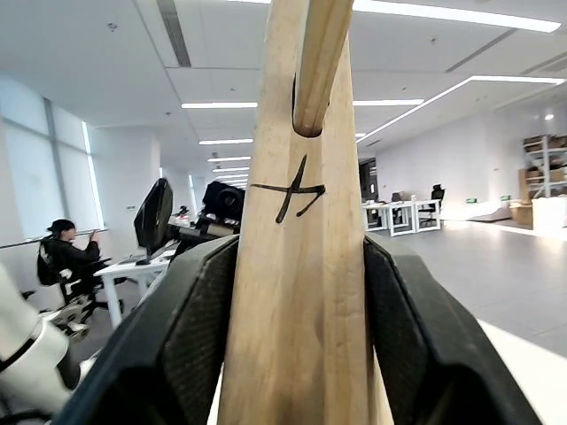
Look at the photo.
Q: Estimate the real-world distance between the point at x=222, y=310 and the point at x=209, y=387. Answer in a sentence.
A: It comes to 0.8 in.
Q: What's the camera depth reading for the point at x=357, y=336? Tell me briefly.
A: About 3.2 in from the camera.
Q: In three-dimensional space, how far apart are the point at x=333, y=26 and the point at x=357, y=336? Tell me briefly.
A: ~3.5 in
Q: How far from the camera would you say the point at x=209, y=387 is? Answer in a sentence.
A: That's 3.0 in.
